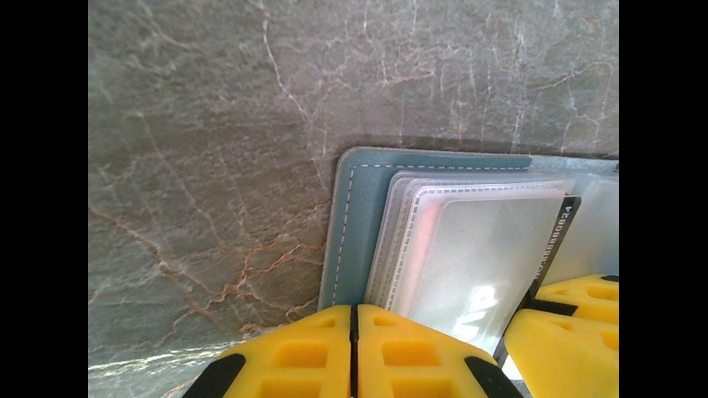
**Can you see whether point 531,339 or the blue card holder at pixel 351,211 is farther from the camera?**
Point 531,339.

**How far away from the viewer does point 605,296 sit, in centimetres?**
11.8 cm.

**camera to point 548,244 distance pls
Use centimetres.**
10.0 cm.

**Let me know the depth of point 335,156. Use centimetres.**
7.4 cm.

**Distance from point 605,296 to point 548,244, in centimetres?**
4.3 cm.

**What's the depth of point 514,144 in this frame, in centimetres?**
9.3 cm.

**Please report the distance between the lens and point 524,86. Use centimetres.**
8.6 cm.

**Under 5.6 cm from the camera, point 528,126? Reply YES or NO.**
NO.

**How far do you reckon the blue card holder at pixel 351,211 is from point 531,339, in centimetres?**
7.5 cm.

